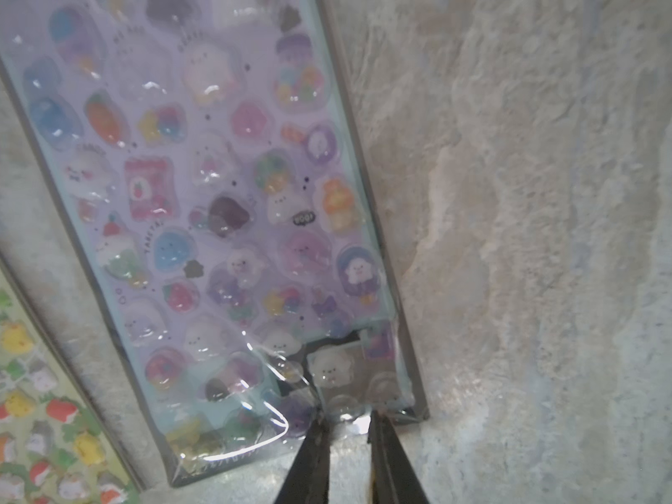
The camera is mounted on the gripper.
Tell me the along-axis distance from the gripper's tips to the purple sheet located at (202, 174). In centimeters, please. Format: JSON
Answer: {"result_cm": 2.4}
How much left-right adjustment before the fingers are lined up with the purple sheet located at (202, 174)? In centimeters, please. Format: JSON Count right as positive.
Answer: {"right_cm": -4.5}
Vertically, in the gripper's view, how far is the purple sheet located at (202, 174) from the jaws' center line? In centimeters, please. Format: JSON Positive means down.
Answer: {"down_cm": -7.3}
